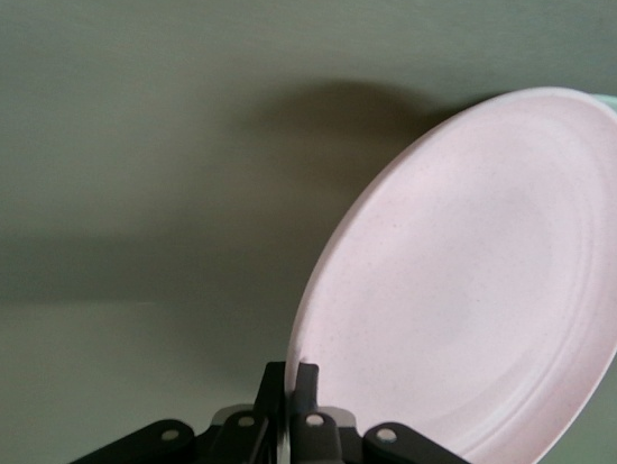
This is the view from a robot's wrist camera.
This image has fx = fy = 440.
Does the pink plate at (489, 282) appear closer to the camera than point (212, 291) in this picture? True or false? True
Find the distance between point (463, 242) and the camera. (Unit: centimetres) The depth is 17.2 cm.
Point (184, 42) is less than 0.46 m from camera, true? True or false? True
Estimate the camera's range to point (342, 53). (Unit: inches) It's 8.4 in away.
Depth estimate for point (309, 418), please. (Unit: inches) 4.7 in from the camera.
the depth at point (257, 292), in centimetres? Approximately 25.2 cm.
